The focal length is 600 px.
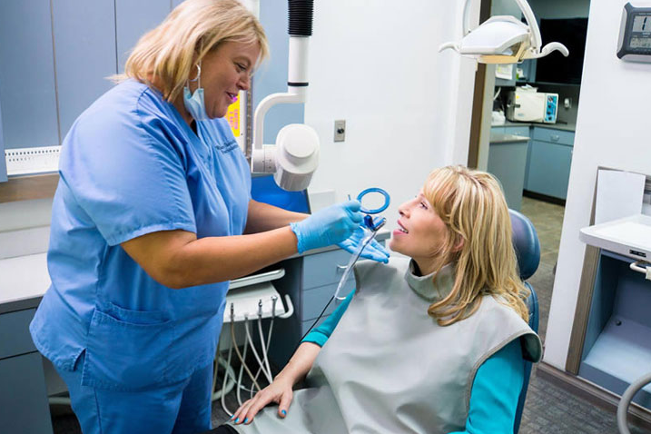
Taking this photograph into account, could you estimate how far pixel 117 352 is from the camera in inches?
48.0

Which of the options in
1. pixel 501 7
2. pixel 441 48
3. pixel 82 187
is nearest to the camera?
pixel 82 187

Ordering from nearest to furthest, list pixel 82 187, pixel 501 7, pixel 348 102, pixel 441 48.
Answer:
1. pixel 82 187
2. pixel 441 48
3. pixel 348 102
4. pixel 501 7

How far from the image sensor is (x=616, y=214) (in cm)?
225

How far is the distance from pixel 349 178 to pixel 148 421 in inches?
67.7

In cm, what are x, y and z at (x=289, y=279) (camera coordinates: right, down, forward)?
(-14, 25, 238)

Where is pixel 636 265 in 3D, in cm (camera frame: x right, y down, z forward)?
(111, 17, 214)

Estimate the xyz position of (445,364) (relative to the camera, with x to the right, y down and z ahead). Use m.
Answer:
(0.24, 0.30, 1.22)

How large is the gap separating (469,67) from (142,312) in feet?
7.64

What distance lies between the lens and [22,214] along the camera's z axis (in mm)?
2029

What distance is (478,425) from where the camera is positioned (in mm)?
1133

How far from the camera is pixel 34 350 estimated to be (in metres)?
1.75

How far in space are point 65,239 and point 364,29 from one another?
73.7 inches

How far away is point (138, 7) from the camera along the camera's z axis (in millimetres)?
2029

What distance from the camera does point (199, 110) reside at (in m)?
1.21

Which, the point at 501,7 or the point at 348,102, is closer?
the point at 348,102

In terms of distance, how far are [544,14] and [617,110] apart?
172 inches

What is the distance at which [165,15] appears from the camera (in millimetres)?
2083

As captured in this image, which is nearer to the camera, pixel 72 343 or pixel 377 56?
pixel 72 343

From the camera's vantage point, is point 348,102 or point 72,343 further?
point 348,102

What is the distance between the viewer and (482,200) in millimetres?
1291

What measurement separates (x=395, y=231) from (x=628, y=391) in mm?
1371

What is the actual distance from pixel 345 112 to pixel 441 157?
714mm
